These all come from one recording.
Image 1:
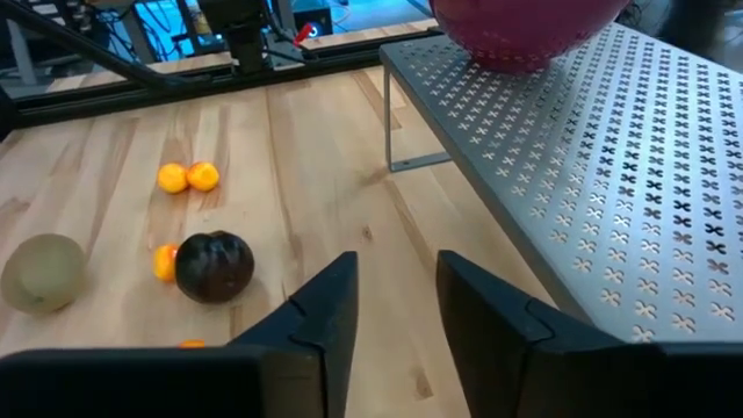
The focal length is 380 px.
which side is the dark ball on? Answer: left
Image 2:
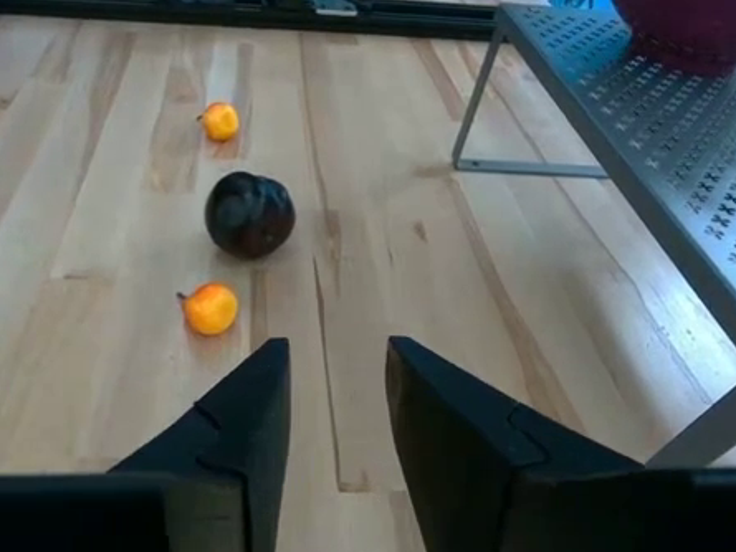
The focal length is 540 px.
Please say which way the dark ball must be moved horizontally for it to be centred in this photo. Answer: right
